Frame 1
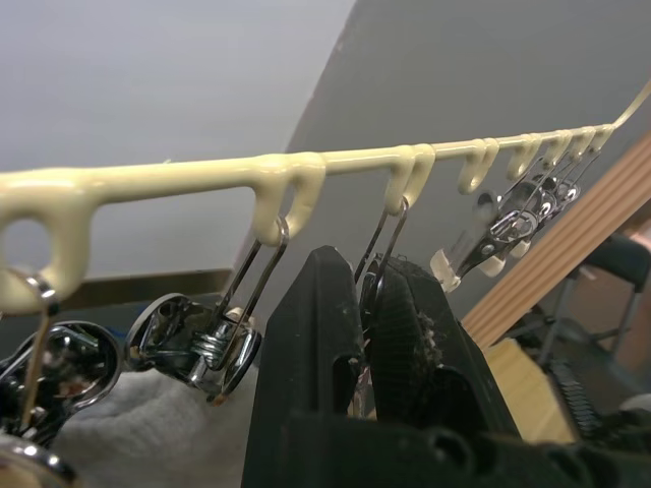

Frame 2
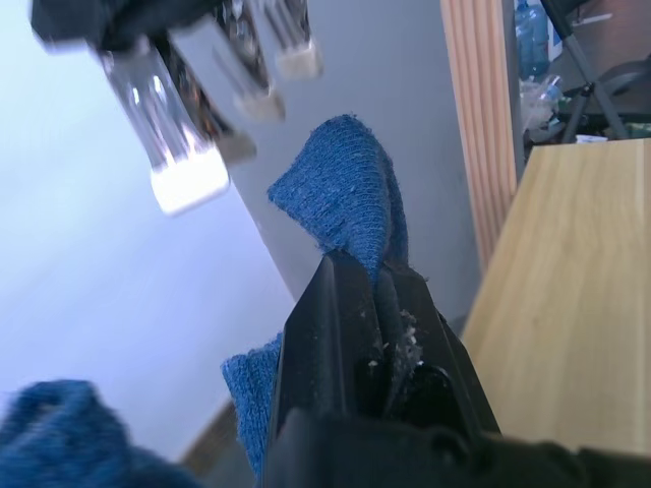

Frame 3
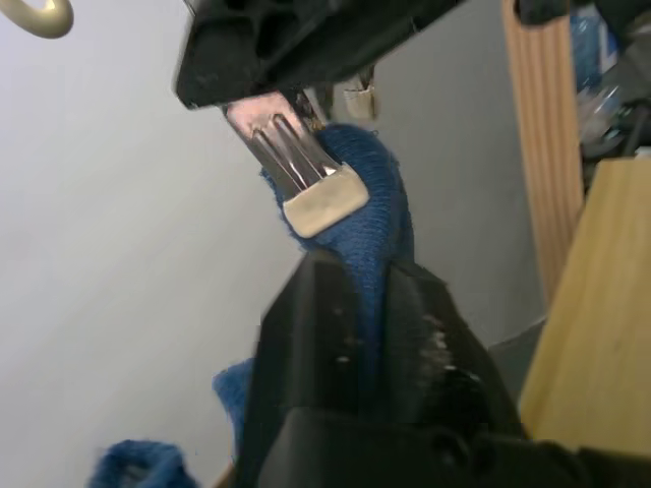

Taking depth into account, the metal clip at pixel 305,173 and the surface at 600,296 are 30.2 cm apart.
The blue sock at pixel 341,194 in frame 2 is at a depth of 10.2 cm.
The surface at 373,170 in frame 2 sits 10.2 cm from the camera.
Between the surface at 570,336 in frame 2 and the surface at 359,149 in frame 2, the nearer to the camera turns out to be the surface at 359,149 in frame 2.
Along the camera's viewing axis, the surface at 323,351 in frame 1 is 6.3 cm out.
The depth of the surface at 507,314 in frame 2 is 31.9 cm.
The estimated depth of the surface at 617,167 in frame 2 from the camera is 37.2 cm.
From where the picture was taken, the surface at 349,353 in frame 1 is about 6.4 cm away.
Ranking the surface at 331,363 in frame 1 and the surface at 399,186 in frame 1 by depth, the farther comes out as the surface at 399,186 in frame 1.
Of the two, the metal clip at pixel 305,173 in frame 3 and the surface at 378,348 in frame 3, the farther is the metal clip at pixel 305,173 in frame 3.
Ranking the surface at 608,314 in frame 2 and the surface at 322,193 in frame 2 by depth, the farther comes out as the surface at 608,314 in frame 2.
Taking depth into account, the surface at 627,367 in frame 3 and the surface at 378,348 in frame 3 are 26.5 cm apart.
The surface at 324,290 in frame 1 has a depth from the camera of 7.7 cm.
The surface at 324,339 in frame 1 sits 6.5 cm from the camera.
